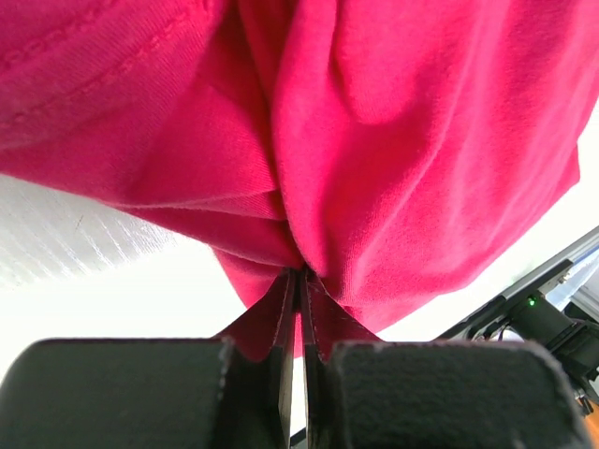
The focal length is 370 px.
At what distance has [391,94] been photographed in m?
0.088

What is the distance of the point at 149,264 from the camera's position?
0.440 feet

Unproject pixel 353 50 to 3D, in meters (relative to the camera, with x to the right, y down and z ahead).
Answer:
(0.011, -0.039, 0.078)

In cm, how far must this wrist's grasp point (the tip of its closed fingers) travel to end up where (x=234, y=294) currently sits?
4.0

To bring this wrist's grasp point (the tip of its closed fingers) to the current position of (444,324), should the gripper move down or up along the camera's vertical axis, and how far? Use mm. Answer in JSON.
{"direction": "down", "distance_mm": 90}

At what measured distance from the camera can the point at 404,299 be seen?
0.482ft

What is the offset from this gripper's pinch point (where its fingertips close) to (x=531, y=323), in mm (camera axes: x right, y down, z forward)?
(319, 112, 356)

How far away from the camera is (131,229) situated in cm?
12.1

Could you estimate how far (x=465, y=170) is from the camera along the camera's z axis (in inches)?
4.60

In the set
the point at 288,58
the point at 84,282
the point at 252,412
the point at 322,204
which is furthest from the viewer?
the point at 84,282

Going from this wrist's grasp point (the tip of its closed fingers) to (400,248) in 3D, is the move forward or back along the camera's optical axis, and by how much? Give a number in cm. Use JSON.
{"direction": "back", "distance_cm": 2.4}

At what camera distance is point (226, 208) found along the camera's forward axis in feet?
0.319

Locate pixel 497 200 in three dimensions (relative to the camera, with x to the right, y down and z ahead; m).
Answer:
(0.069, -0.011, 0.129)

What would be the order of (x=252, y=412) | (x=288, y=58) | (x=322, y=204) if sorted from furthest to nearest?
(x=322, y=204), (x=288, y=58), (x=252, y=412)

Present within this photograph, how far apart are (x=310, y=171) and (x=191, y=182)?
1.16 inches

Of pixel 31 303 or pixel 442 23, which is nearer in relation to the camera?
pixel 442 23

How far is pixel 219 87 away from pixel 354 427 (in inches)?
2.63

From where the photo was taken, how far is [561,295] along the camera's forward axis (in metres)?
0.703

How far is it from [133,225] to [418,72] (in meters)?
0.097

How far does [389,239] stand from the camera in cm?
12.1

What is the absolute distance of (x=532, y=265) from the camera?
45.9cm

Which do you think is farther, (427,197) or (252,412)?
(427,197)

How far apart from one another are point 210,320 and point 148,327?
0.095ft

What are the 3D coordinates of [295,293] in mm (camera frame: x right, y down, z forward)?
(-2, 20, 115)

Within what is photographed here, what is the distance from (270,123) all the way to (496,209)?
0.306 feet

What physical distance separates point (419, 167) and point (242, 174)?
0.046 m
